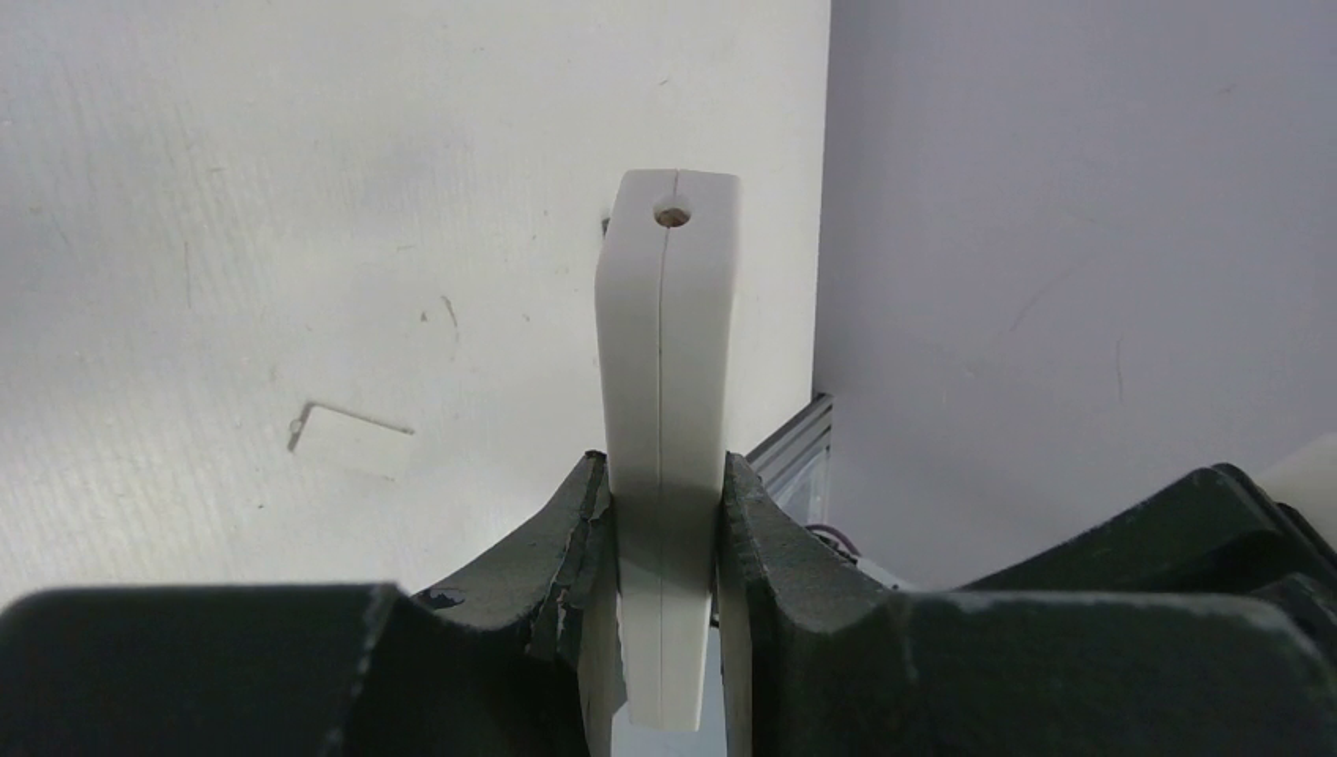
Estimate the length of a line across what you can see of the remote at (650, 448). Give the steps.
Actual size ≈ 1.8 cm
Edges: (607, 445), (722, 453)
Size in pixels = √((722 - 607)² + (453 - 445)²) = 115 px
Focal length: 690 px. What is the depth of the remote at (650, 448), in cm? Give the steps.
Depth = focal length · actual size / size in pixels = 690 · 1.8 / 115 = 10.8 cm
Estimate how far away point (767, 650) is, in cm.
6.9
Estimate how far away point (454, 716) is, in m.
0.049
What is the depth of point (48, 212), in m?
0.221
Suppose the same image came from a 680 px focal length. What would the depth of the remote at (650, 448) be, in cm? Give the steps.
Depth = focal length · actual size / size in pixels = 680 · 1.8 / 115 = 10.6 cm
